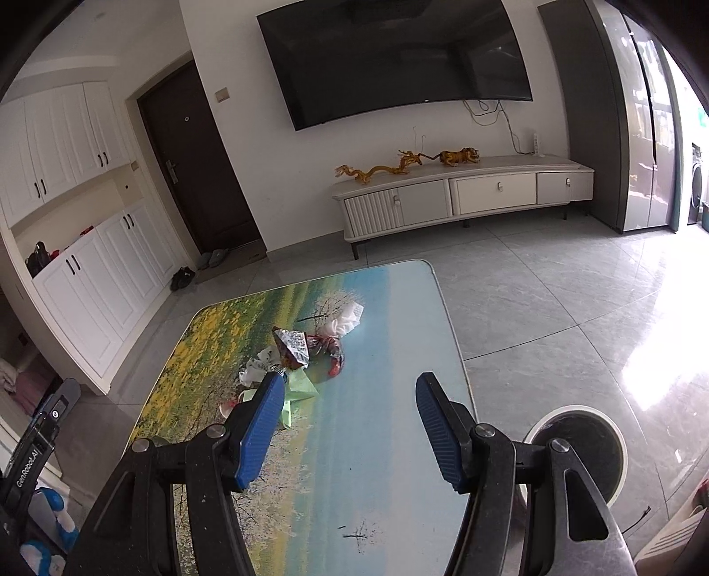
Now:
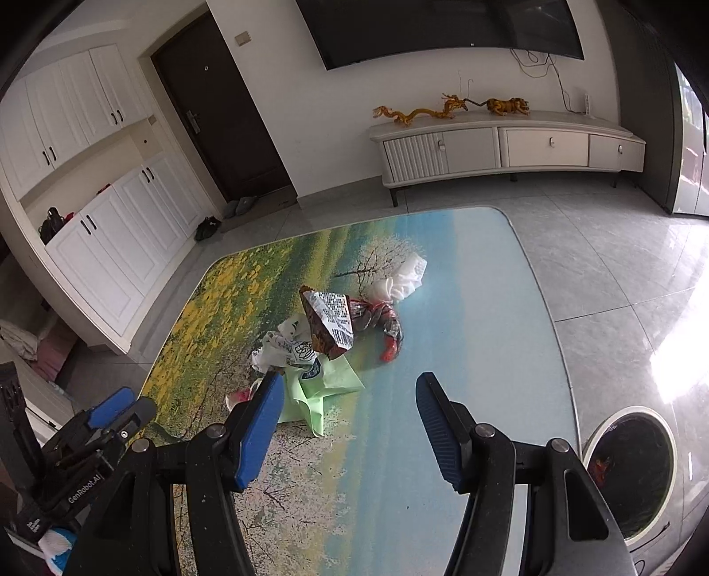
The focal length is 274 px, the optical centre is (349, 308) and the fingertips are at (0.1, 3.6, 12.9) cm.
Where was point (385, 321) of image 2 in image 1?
[331, 349]
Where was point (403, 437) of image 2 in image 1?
[346, 425]
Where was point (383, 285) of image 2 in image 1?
[330, 324]
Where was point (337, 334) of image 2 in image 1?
[297, 355]
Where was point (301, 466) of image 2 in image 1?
[276, 449]
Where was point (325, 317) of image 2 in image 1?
[289, 344]
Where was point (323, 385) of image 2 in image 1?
[289, 388]
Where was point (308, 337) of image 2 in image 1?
[278, 361]
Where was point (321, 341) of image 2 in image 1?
[287, 359]
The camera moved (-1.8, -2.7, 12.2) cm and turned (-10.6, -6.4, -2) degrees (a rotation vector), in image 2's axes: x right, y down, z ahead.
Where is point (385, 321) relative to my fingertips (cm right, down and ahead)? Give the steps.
Same point in image 1: (331, 349)
Lens distortion: small
With the camera's turn undone = (331, 349) rotated by (10.6, 6.4, 2) degrees = (361, 298)
Parallax in x = 361 - 385 = -24 px
Pixels from centre = 361 - 349 = 12 px
Depth = (focal length × move right - pixels from centre × move ahead) / parallax = (274 × (-1.8) - 12 × 12.2) / (-24) = (-493.2 - 146.4) / (-24) = -639.6 / (-24) = 26.7 cm
Right of the camera = (x - centre x) × depth / focal length = (385 - 349) × 26.7 / 274 = 3.5 cm
Down from the camera = (y - centre y) × depth / focal length = (321 - 308) × 26.7 / 274 = 1.3 cm
Offset = (right, down, depth) - fingertips = (3.5, 1.3, 26.7) - (0.1, 3.6, 12.9) = (3.4, -2.3, 13.8) cm
If I closed now, would that point be between the fingertips? no
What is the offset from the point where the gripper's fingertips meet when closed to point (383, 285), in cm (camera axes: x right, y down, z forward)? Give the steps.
Same point in image 1: (330, 324)
Lens distortion: small
With the camera's turn undone = (330, 324) rotated by (10.6, 6.4, 2) degrees = (361, 273)
Parallax in x = 361 - 383 = -22 px
Pixels from centre = 361 - 349 = 12 px
Depth = (focal length × move right - pixels from centre × move ahead) / parallax = (274 × (-1.8) - 12 × 12.2) / (-22) = (-493.2 - 146.4) / (-22) = -639.6 / (-22) = 29.1 cm
Right of the camera = (x - centre x) × depth / focal length = (383 - 349) × 29.1 / 274 = 3.6 cm
Down from the camera = (y - centre y) × depth / focal length = (285 - 308) × 29.1 / 274 = -2.4 cm
Offset = (right, down, depth) - fingertips = (3.6, -2.4, 29.1) - (0.1, 3.6, 12.9) = (3.5, -6.0, 16.2) cm
If I closed now, would that point be between the fingertips? no
